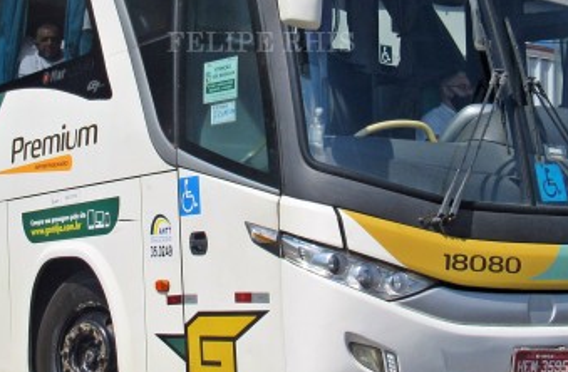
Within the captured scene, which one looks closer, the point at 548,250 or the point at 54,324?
the point at 548,250

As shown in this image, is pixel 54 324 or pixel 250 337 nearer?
pixel 250 337

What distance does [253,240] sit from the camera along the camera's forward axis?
7003 mm

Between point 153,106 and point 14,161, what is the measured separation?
1.89 metres

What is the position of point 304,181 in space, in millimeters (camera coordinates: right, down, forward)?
(104, -22, 6835)

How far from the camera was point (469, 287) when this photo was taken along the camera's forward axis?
22.9 ft

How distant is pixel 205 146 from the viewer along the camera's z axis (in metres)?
7.41

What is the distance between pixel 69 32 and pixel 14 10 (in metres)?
1.07

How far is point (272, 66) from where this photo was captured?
7.06 m

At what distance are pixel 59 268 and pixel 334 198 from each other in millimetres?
2719

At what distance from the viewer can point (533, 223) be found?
7229 mm

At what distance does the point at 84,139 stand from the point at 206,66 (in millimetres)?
1256

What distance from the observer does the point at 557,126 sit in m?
7.61

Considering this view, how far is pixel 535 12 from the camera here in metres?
8.04

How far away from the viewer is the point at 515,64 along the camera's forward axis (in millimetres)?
7641

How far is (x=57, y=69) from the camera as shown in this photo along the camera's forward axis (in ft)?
28.6

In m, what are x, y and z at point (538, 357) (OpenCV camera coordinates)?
(1.36, 0.92, 7.13)

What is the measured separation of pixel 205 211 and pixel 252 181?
40cm

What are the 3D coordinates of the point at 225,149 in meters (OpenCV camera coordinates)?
(-0.33, -0.20, 7.30)

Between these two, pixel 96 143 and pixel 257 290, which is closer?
pixel 257 290

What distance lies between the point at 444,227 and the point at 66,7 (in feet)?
10.7
